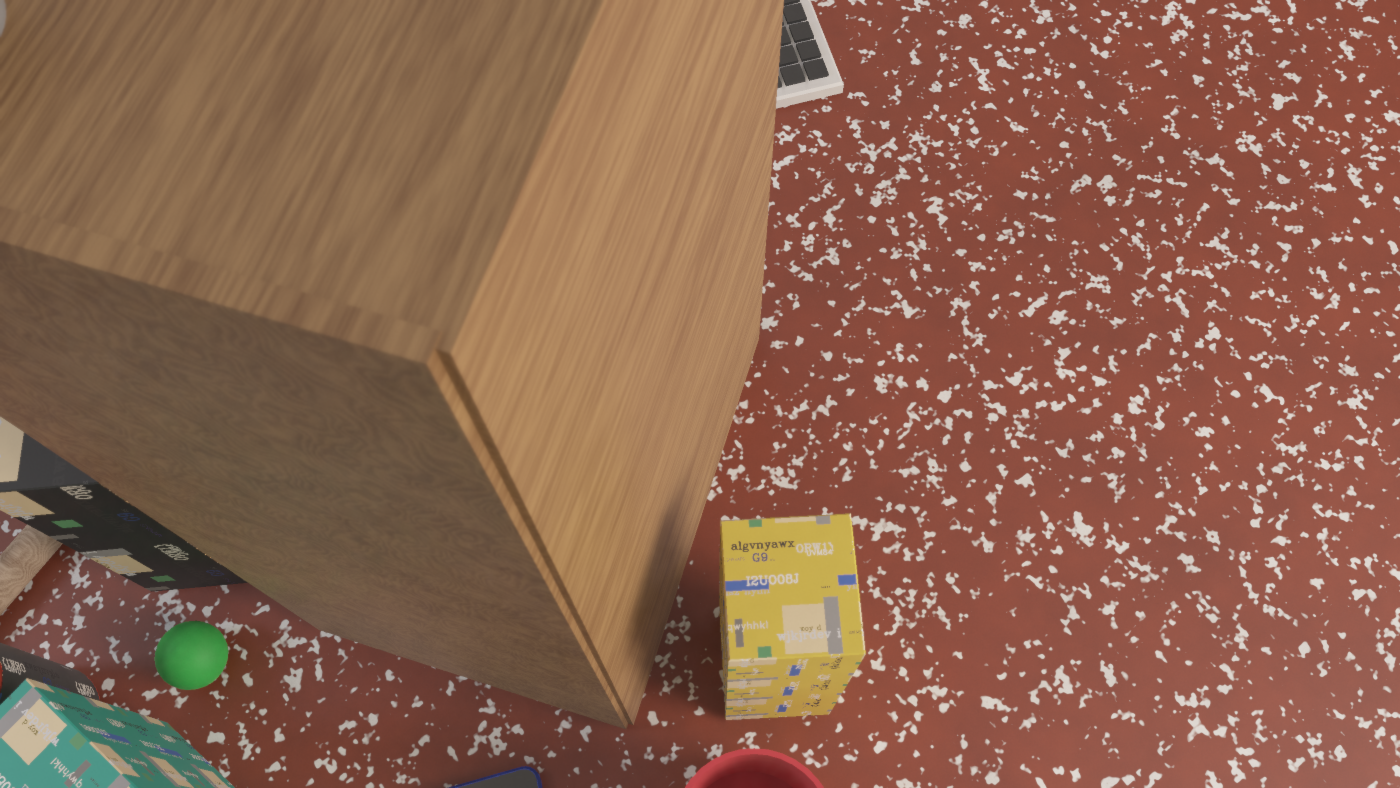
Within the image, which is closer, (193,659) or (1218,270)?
(193,659)

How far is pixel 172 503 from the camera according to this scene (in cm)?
49.2

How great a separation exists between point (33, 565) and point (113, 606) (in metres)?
0.057

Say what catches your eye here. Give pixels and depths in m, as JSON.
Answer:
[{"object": "box", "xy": [788, 614], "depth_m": 0.574}]

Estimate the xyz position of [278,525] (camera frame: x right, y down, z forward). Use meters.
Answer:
(-0.164, 0.051, 0.461)

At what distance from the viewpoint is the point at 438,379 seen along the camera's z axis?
9.66 inches

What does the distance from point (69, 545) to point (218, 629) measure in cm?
12.5

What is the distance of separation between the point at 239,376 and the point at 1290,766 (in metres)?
0.697

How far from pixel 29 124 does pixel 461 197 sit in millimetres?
99

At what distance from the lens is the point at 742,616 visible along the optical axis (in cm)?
57.3

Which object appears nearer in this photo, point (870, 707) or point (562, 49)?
point (562, 49)

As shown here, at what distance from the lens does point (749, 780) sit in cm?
73.4

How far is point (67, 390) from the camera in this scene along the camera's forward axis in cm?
35.9

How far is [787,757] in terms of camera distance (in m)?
0.646

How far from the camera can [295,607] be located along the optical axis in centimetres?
70.1

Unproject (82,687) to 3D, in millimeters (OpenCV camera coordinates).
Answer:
(-385, 183, 742)

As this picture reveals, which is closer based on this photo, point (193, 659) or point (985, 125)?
point (193, 659)

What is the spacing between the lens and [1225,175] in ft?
2.968
